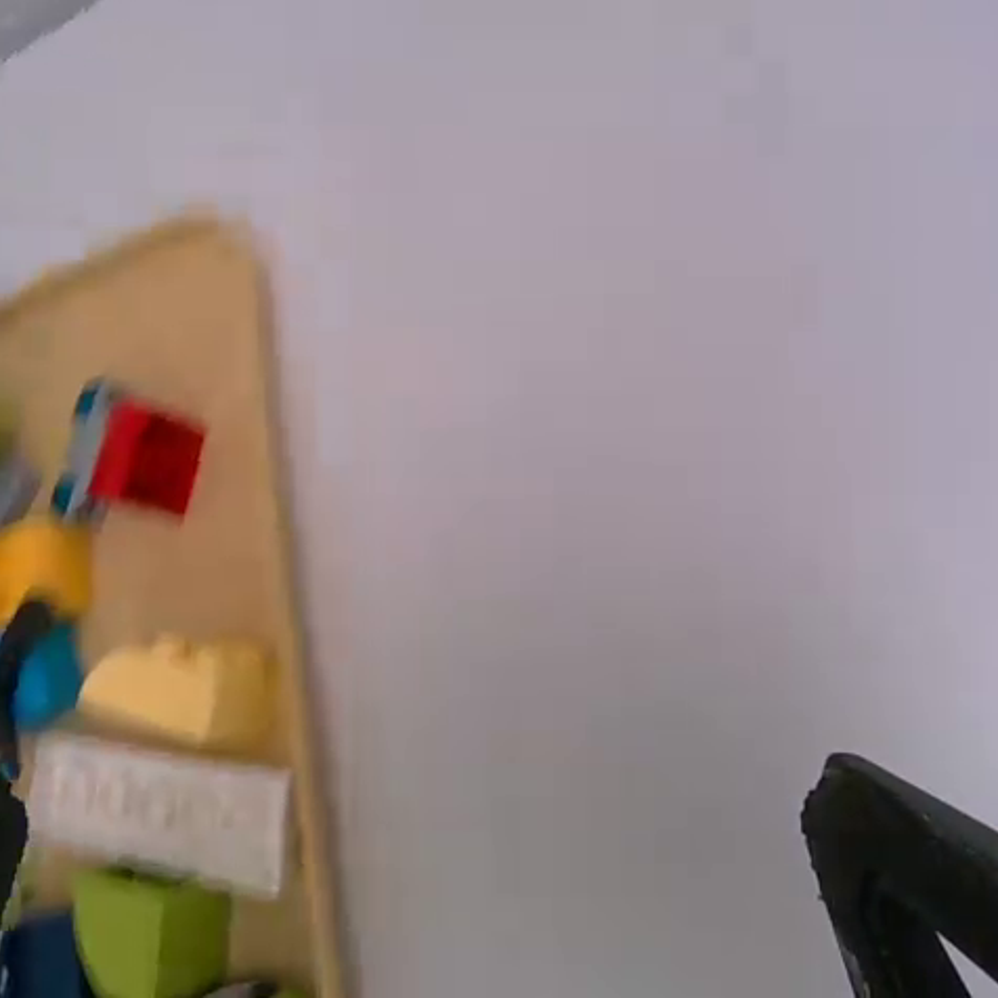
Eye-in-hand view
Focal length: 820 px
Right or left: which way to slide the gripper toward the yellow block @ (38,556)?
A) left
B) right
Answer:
A
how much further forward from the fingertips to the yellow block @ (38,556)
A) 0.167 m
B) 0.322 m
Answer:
A
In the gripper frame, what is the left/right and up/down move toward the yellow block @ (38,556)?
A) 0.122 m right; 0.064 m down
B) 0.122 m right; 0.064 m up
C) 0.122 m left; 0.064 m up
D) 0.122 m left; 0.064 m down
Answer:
D
